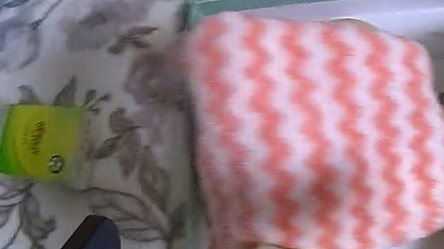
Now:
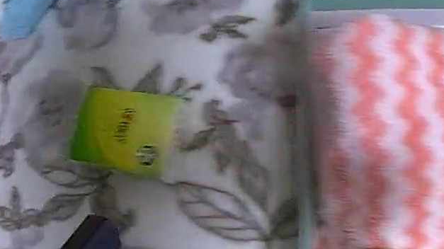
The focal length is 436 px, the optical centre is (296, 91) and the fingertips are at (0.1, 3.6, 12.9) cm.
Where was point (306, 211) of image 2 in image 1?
[190, 209]
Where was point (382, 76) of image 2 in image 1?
[231, 72]
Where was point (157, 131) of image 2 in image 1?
[64, 141]
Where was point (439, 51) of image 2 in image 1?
[295, 42]
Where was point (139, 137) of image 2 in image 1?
[49, 148]
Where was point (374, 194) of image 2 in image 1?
[241, 190]
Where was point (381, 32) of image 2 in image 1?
[229, 30]
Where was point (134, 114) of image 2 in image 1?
[46, 127]
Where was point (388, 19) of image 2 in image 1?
[237, 16]
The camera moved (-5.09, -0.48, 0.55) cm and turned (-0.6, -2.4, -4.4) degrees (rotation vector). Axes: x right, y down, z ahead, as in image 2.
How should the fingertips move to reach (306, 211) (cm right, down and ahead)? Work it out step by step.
In image 1: (190, 209)
Lens distortion: small
Without the rotation = (190, 209) rotated by (0.6, 2.4, 4.4) degrees = (201, 195)
Parallax in x = 201 - 306 = -105 px
Pixels from centre = 201 - 296 = -95 px
Depth = (focal length · move right - pixels from centre · move ahead) / parallax = (436 · (-5.09) - (-95) · 0.55) / (-105) = (-2219.24 - (-52.25)) / (-105) = -2166.99 / (-105) = 20.6 cm
Right of the camera = (x - centre x) · depth / focal length = (306 - 296) · 20.6 / 436 = 0.5 cm
Down from the camera = (y - centre y) · depth / focal length = (211 - 91) · 20.6 / 436 = 5.7 cm
Offset = (right, down, depth) - fingertips = (0.5, 5.7, 20.6) - (0.1, 3.6, 12.9) = (0.4, 2.1, 7.7) cm
If I closed now, would that point be between the fingertips? no
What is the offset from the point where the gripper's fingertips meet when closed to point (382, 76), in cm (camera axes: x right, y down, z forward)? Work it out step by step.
In image 1: (231, 72)
Lens distortion: small
Without the rotation = (231, 72) rotated by (0.6, 2.4, 4.4) degrees = (251, 63)
Parallax in x = 251 - 382 = -131 px
Pixels from centre = 251 - 296 = -45 px
Depth = (focal length · move right - pixels from centre · move ahead) / parallax = (436 · (-5.09) - (-45) · 0.55) / (-131) = (-2219.24 - (-24.75)) / (-131) = -2194.49 / (-131) = 16.8 cm
Right of the camera = (x - centre x) · depth / focal length = (382 - 296) · 16.8 / 436 = 3.3 cm
Down from the camera = (y - centre y) · depth / focal length = (76 - 91) · 16.8 / 436 = -0.6 cm
Offset = (right, down, depth) - fingertips = (3.3, -0.6, 16.8) - (0.1, 3.6, 12.9) = (3.2, -4.2, 3.9) cm
If I closed now, would that point be between the fingertips? no
